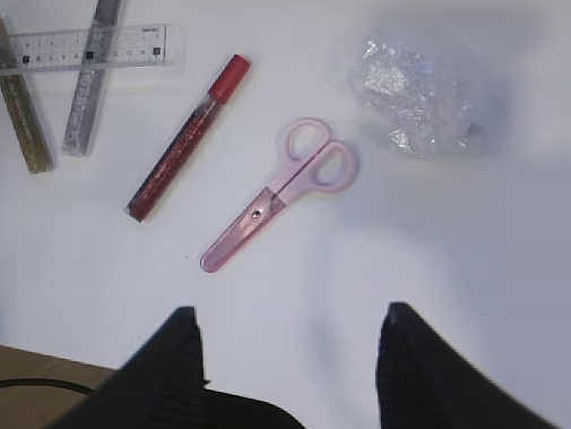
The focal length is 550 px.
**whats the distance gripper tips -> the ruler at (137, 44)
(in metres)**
0.318

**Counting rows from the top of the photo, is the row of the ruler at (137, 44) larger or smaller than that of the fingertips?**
smaller

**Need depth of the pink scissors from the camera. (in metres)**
0.357

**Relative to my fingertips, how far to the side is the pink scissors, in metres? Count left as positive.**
-0.012

